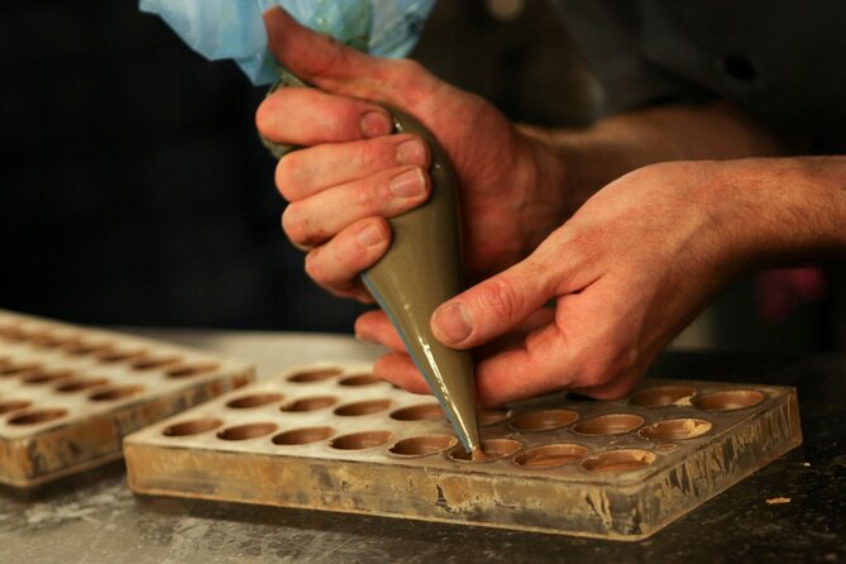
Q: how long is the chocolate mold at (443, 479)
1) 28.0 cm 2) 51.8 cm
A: 1
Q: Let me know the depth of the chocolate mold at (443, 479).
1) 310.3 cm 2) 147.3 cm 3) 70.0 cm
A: 3
